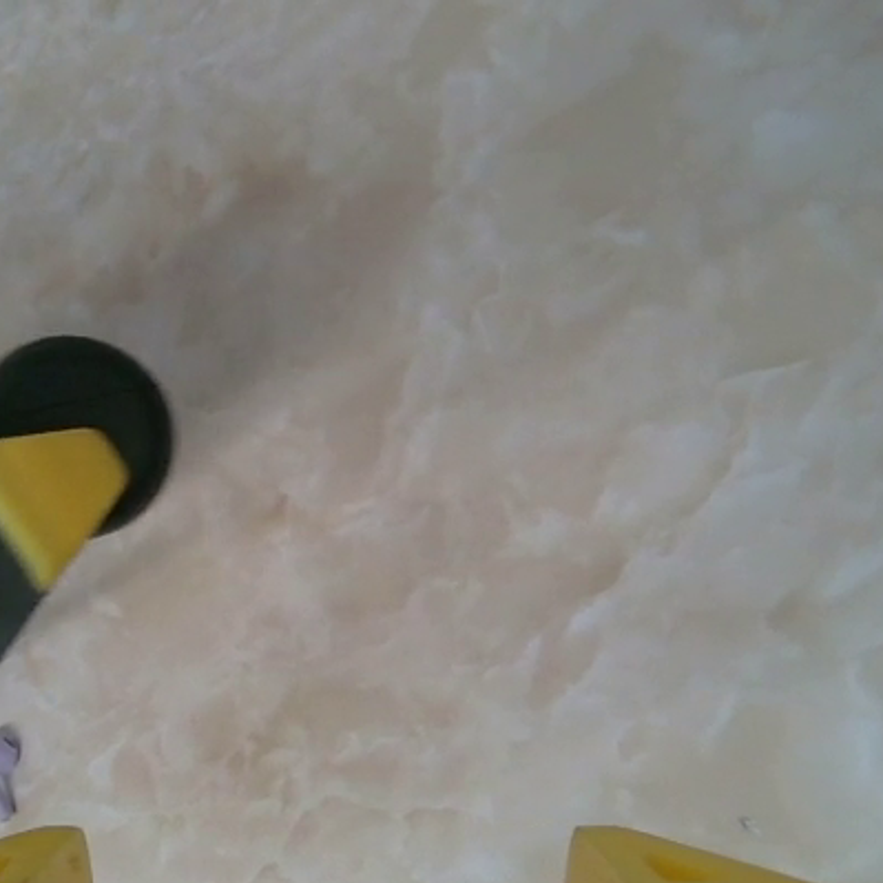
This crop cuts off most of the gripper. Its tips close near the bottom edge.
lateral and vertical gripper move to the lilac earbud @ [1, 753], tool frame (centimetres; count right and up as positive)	-13.4, -16.4
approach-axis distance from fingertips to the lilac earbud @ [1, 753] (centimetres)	21.8
